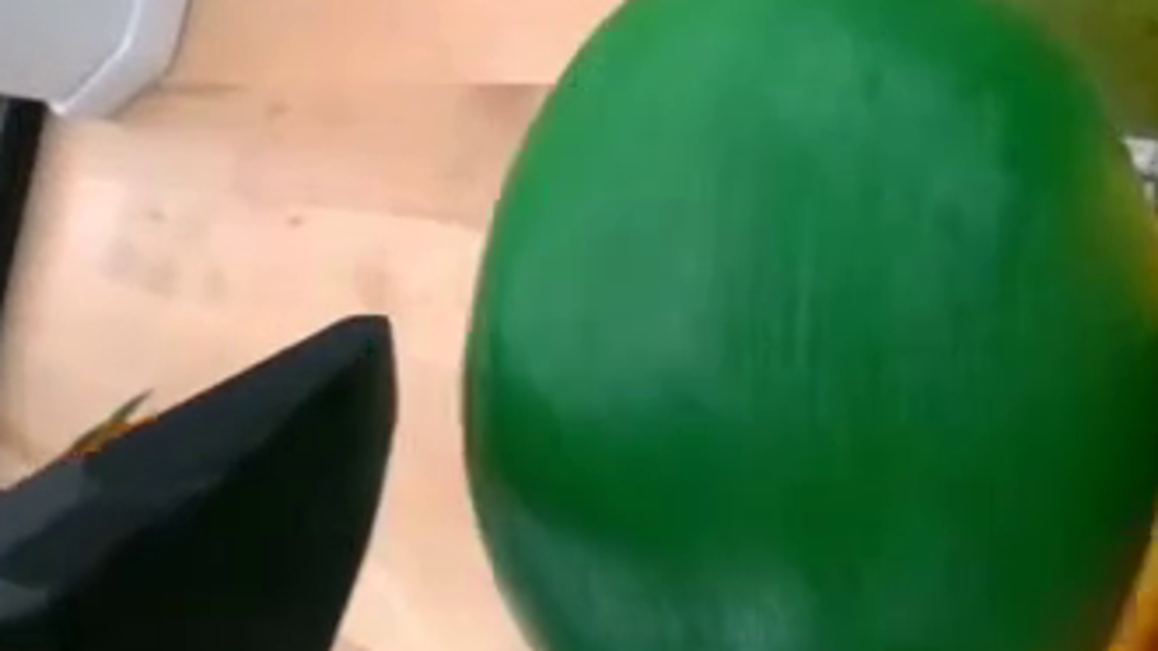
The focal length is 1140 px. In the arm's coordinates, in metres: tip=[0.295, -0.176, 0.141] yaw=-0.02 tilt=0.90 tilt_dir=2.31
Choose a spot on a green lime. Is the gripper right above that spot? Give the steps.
Green lime: at (820, 351)
Where the gripper would land: (775, 356)
Offset right in the image ≈ 0.018 m
Offset up in the image ≈ -0.002 m
Image right, in the arm's axes = (cos(yaw), sin(yaw)) = (cos(-0.02), sin(-0.02)) = (1.000, -0.020)
Image up, in the arm's axes = (-sin(yaw), cos(yaw)) = (0.020, 1.000)
Move = offset right * image right + offset up * image up = 0.018 * (1.000, -0.020) + (-0.002) * (0.020, 1.000) = (0.018, -0.002) m
New position = tip + move = (0.295, -0.176) + (0.018, -0.002) = (0.313, -0.178) m
Length of the move = sqrt(0.018^2 + (-0.002)^2) = 0.018 m
Lined up (within 0.02 m)? 0.018 < 0.02, so yes
